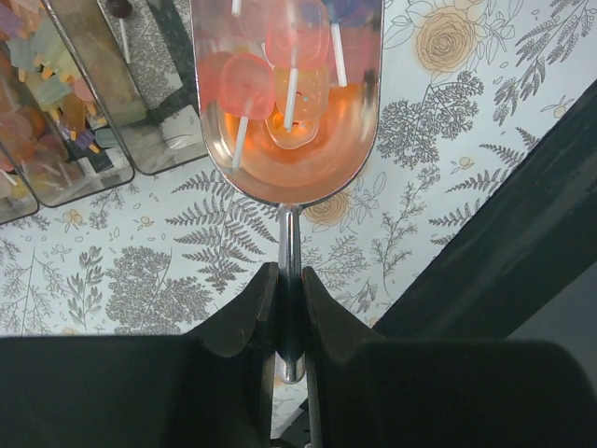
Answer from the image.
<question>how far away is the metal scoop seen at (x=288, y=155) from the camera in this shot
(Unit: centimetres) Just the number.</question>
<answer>12.5</answer>
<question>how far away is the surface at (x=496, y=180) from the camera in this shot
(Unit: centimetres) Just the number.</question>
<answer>29.5</answer>
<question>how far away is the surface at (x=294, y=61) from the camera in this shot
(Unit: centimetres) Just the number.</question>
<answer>11.6</answer>
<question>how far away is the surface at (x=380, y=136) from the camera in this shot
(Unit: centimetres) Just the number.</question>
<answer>28.3</answer>
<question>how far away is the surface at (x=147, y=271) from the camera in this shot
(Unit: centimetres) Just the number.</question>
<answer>35.1</answer>
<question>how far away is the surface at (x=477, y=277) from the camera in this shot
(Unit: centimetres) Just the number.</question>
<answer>33.8</answer>
